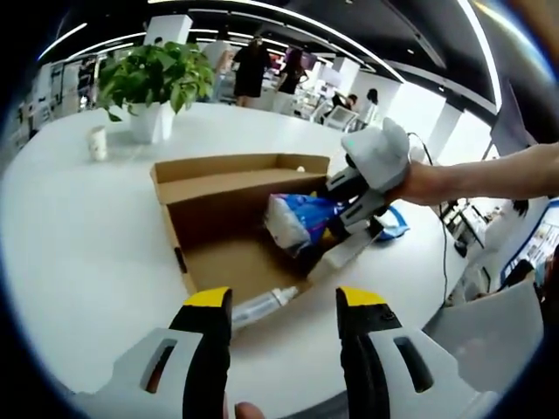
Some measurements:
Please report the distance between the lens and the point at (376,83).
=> Approximately 455.5 centimeters
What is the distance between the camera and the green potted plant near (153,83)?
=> Approximately 27.5 centimeters
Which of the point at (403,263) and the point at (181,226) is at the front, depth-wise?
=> The point at (181,226)
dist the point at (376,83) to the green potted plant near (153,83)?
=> Approximately 664.7 centimeters
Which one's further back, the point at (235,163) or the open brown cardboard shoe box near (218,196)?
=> The point at (235,163)
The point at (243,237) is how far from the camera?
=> Approximately 28.9 centimeters
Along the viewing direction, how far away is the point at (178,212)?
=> Approximately 19.4 centimeters
